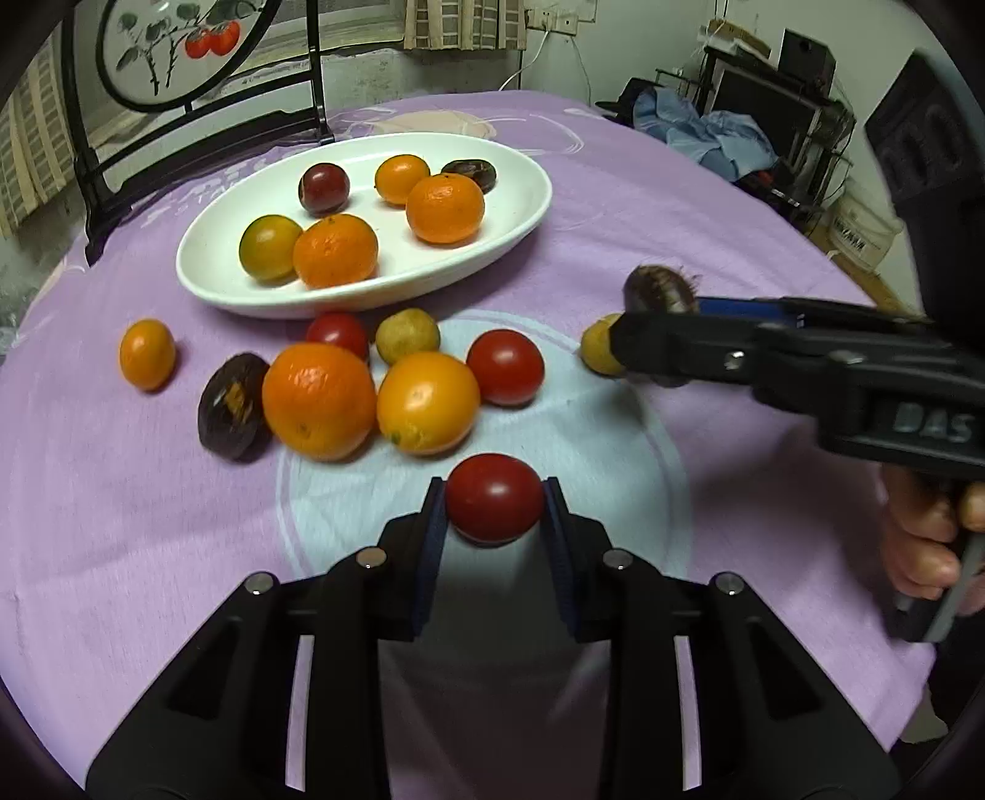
Query: What's the distance between the yellow-orange fruit @ (427, 402) and the red cherry tomato @ (494, 499)?
Result: It's about 3.7 centimetres.
Query: Compare the purple tablecloth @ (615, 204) with the yellow-orange fruit: which one is closer to the camera?
Result: Closer: the yellow-orange fruit
Query: Would the red cherry tomato make it through a 1 centimetre-wide passage? (Y/N)
Result: N.
Query: Compute the depth of the red cherry tomato in camera coordinates.
Result: The red cherry tomato sits about 10.5 centimetres away.
Query: Can the hand, opened 1.4 centimetres, get around the yellow-orange fruit? (Y/N)
Result: N.
